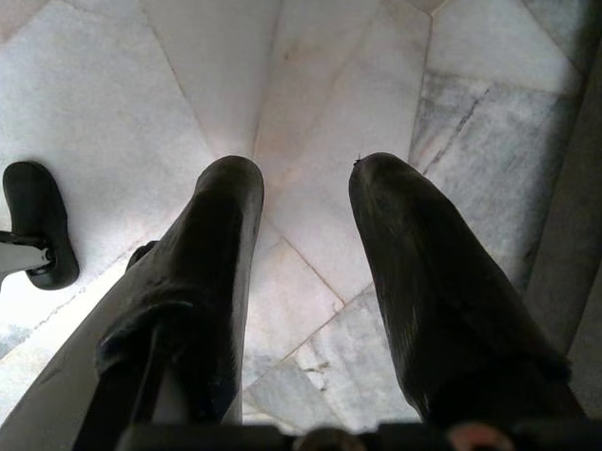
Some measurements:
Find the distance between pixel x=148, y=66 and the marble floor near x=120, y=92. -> 5.7 centimeters
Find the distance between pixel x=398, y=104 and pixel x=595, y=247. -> 33.4 centimeters
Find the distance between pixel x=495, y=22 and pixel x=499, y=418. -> 70.0 centimeters
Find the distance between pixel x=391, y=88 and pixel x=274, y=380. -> 52.6 centimeters
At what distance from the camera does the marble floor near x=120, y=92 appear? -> 55.4 centimeters
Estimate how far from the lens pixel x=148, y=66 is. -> 55.3 centimeters
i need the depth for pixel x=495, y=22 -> 60.0 centimeters
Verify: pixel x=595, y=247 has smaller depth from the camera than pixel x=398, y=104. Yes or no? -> yes
